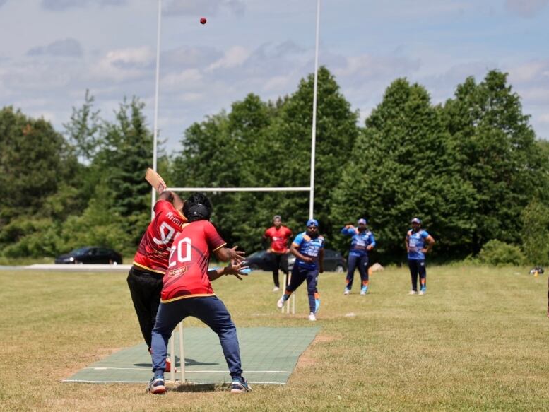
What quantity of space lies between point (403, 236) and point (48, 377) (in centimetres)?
4577

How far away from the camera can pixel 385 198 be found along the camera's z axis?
54878mm

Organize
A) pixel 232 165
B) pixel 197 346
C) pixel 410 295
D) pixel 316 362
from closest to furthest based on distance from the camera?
pixel 316 362 < pixel 197 346 < pixel 410 295 < pixel 232 165

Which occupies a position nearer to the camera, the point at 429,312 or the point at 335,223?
the point at 429,312

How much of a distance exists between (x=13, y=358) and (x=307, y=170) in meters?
47.9

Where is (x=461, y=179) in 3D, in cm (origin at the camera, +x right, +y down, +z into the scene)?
(1186, -171, 5588)

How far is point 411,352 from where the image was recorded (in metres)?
11.7

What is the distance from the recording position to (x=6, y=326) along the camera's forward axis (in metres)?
16.3

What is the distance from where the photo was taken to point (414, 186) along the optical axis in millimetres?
53972

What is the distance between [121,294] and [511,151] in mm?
38556

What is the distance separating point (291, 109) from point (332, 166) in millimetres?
5347

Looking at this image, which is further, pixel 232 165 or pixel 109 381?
pixel 232 165

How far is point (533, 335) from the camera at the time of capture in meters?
13.9

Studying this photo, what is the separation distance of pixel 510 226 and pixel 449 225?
5.25m

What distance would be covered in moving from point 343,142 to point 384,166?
7.71 m

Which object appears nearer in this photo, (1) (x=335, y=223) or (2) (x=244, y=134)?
(1) (x=335, y=223)

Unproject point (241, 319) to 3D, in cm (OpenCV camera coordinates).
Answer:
(-65, 222, 1717)

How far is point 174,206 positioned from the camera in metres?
9.87

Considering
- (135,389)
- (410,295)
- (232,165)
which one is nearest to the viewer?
(135,389)

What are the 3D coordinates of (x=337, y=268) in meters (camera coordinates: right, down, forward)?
(3.31, 3.31, 46.25)

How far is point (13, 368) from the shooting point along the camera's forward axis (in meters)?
10.6

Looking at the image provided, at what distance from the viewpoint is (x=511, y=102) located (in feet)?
194

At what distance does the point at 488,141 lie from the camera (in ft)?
189
